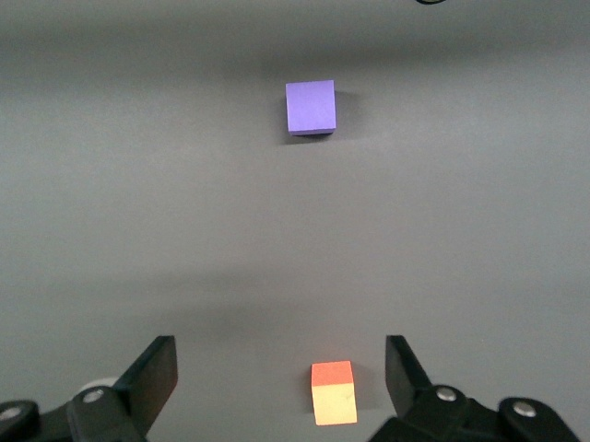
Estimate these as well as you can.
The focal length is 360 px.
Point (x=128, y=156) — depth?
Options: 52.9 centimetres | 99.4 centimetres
52.9 centimetres
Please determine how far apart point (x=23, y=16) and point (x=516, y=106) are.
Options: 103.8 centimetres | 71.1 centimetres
71.1 centimetres
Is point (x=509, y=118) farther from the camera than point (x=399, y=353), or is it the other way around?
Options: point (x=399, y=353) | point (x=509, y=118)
point (x=509, y=118)
